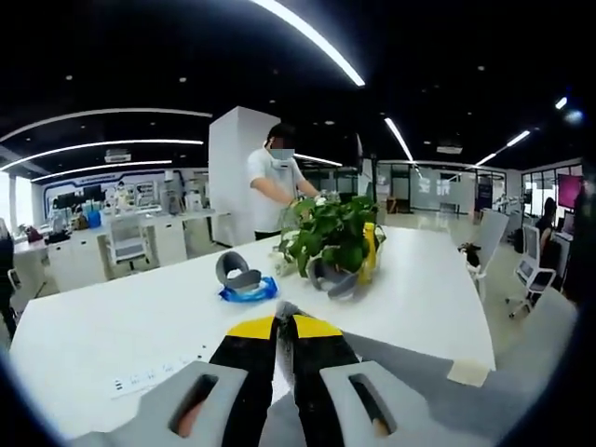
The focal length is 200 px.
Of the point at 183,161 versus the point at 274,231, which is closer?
the point at 274,231

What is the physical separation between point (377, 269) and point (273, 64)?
2.996m

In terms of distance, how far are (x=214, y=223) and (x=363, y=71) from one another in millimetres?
3804

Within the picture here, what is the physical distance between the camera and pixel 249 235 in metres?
3.002

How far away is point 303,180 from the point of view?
66.18 inches

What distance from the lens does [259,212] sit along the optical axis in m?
1.484

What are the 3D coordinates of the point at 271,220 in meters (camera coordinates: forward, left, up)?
(1.482, 0.151, 0.050)

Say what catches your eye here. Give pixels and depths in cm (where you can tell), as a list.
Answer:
- potted green plant [334, 244]: 61.5 cm
- gray ring [239, 279]
- power strip [154, 377]
- person [277, 182]
- yellow bottle [371, 257]: 59.8 cm

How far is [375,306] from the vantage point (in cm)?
48.9

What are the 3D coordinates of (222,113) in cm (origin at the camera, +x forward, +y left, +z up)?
(326.6, 137.1, 224.9)

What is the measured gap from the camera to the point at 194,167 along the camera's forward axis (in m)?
5.416

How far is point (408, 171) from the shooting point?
576.4cm

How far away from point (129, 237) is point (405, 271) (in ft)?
8.783

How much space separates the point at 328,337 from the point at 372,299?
530 mm

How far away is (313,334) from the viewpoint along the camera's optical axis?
84 mm

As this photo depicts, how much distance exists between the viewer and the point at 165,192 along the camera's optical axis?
281.8 centimetres

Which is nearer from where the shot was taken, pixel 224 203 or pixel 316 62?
pixel 316 62

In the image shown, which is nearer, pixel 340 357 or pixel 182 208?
pixel 340 357
